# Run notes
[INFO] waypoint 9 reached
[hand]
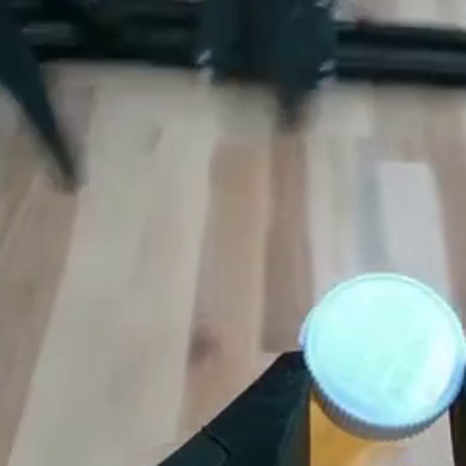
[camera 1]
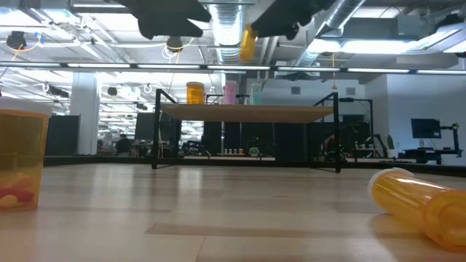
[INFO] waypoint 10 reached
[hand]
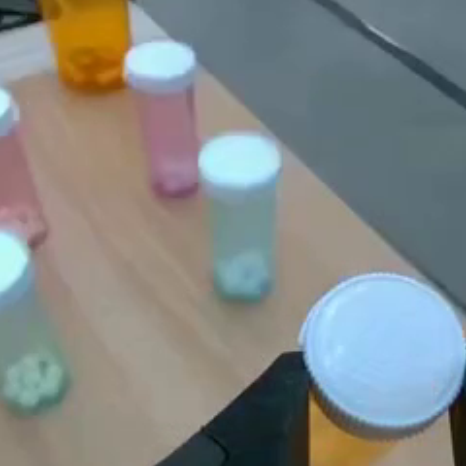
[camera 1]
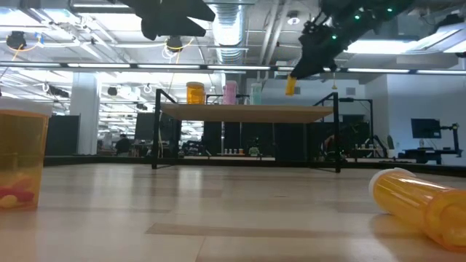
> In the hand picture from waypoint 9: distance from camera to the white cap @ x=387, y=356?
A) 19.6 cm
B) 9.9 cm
B
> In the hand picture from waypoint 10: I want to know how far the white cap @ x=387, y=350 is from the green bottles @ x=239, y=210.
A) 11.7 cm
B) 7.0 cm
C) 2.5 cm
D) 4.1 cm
A
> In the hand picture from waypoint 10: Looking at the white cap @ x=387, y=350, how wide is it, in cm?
2.6 cm.
